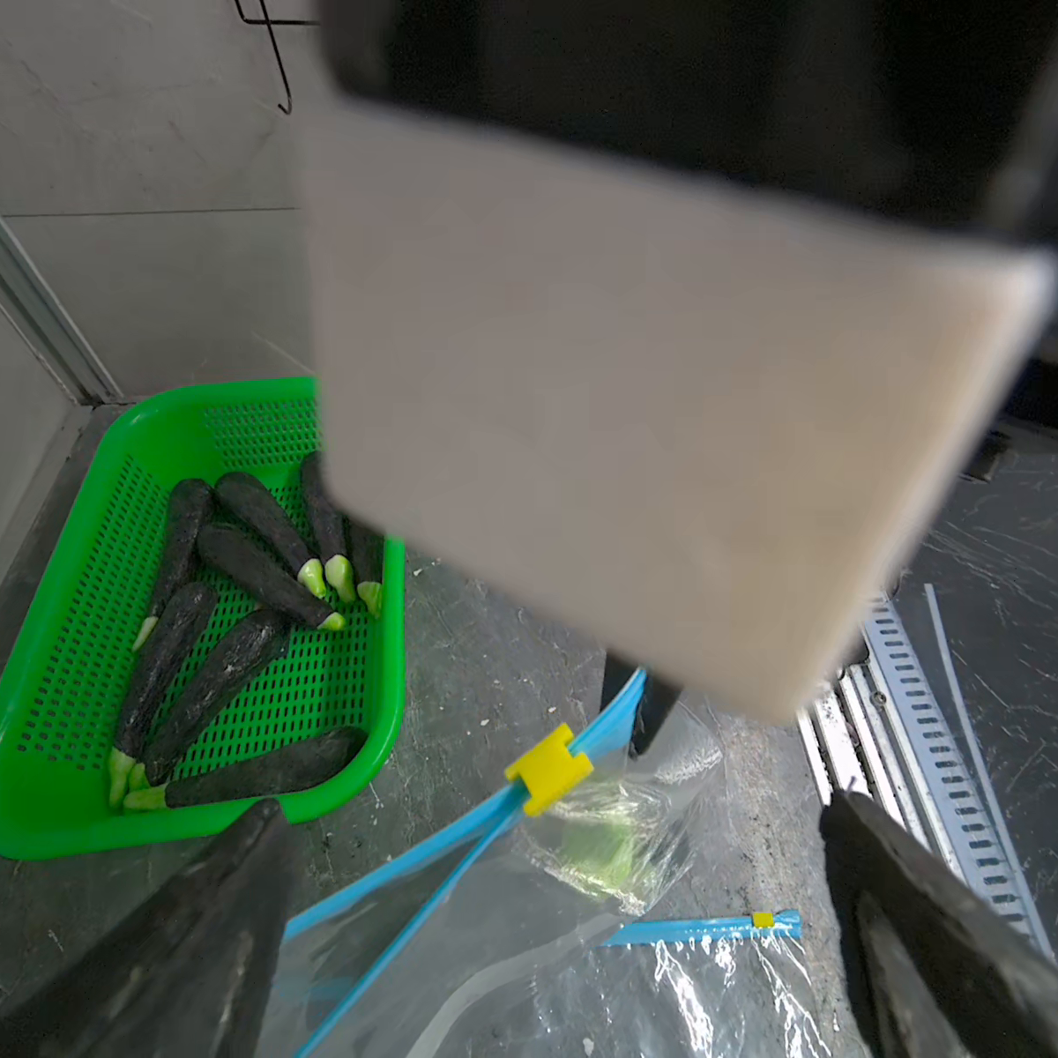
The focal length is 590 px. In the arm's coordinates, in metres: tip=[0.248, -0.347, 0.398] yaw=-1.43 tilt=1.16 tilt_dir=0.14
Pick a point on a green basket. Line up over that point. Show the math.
Green basket: pixel (19, 826)
Spot straight below the gripper: (566, 978)
Gap right in the picture ≈ -0.330 m
Gap up in the picture ≈ 0.065 m
Picture right, in the arm's axes = (cos(yaw), sin(yaw)) = (cos(-1.43), sin(-1.43)) = (0.140, -0.990)
Picture up, in the arm's axes = (-sin(yaw), cos(yaw)) = (0.990, 0.140)
Move = gap right × picture right + gap up × picture up = -0.330 × (0.140, -0.990) + 0.065 × (0.990, 0.140) = (0.018, 0.336) m
Goal = tip + move = (0.248, -0.347) + (0.018, 0.336) = (0.266, -0.011) m
Length of the move = √(0.018² + 0.336²) = 0.336 m
Already lined up (within 0.02 m)? 0.336 ≥ 0.02, so no
